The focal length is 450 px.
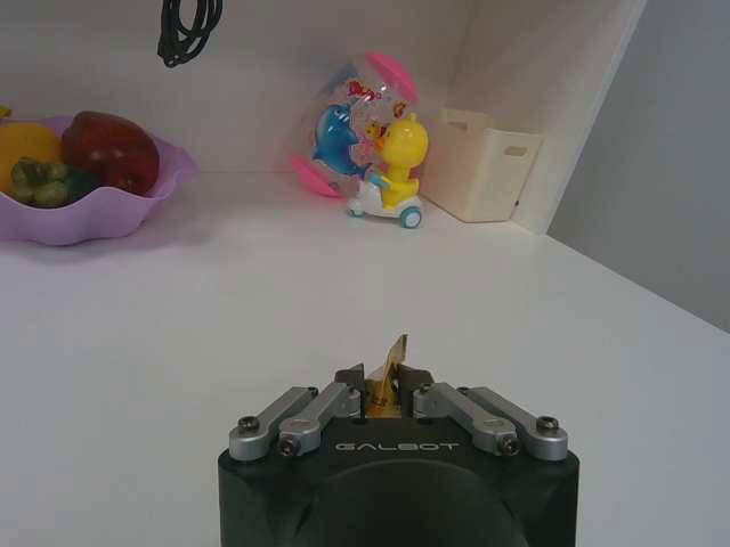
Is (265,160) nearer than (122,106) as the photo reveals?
No

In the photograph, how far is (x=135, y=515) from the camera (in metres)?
0.190

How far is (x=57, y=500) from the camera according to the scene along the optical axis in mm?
189

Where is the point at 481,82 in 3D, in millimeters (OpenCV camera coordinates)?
(181, -288, 657)

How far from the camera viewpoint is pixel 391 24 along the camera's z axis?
0.601m

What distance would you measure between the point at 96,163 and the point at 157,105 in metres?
0.164

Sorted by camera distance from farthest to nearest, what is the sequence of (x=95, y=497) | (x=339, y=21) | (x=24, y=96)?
(x=339, y=21) > (x=24, y=96) > (x=95, y=497)

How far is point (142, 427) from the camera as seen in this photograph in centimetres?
22.9

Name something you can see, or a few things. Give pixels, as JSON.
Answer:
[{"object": "yellow scrap", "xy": [394, 360]}]

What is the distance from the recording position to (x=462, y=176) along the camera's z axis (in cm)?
58.4

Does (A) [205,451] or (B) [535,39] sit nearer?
(A) [205,451]

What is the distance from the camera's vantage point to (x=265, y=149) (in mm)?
598

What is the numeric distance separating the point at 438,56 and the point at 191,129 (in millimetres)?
378

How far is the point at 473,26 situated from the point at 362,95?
10.48 inches

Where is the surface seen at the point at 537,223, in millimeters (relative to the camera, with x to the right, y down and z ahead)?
(245, -73, 612)

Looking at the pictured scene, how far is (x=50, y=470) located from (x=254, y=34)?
49.1 cm

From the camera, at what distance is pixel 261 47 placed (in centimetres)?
53.0

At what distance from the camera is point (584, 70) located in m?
0.534
